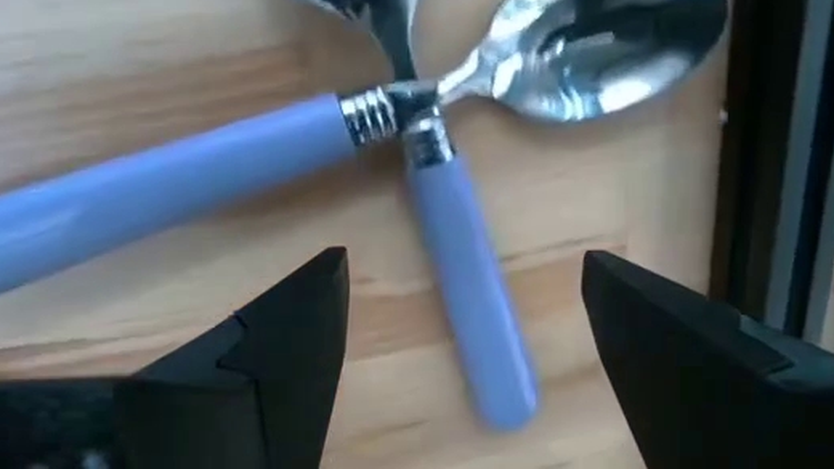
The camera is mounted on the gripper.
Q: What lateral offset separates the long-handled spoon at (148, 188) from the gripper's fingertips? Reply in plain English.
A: That's 6 cm to the left.
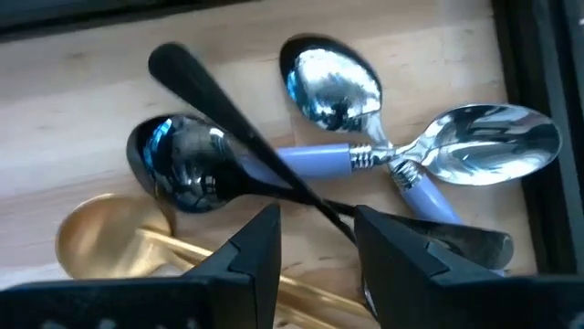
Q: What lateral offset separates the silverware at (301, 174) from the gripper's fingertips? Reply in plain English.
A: That's 1 cm to the left.
